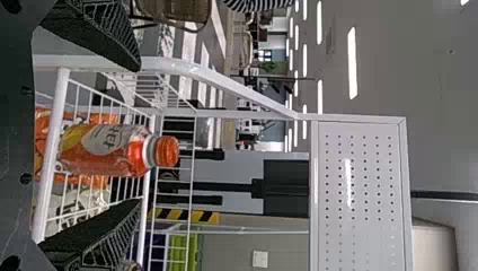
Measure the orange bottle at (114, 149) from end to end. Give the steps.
Actual size ≈ 13.5 cm
Endpoints: (60, 148), (178, 152)
Apparent size = sqrt((178 - 60)^2 + (152 - 148)^2) = 118 px
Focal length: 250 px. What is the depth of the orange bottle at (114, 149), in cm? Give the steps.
Depth = focal length * actual size / apparent size = 250 * 13.5 / 118 = 28.6 cm
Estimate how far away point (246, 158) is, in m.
2.09
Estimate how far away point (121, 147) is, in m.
0.27
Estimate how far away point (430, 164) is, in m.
2.31
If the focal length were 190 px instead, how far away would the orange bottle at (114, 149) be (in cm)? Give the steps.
Depth = focal length * actual size / apparent size = 190 * 13.5 / 118 = 21.7 cm
